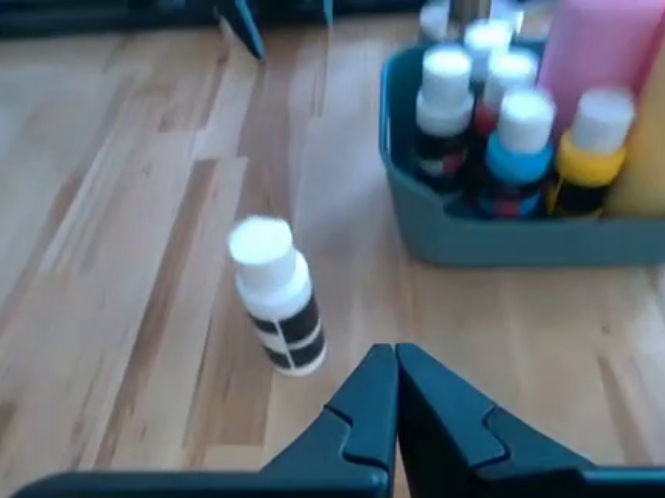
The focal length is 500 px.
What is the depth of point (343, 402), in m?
0.08
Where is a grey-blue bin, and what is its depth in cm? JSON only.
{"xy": [575, 238], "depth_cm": 27.4}
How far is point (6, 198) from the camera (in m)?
0.39
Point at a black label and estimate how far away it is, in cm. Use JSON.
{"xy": [302, 327], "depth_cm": 24.1}
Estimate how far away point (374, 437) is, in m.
0.07
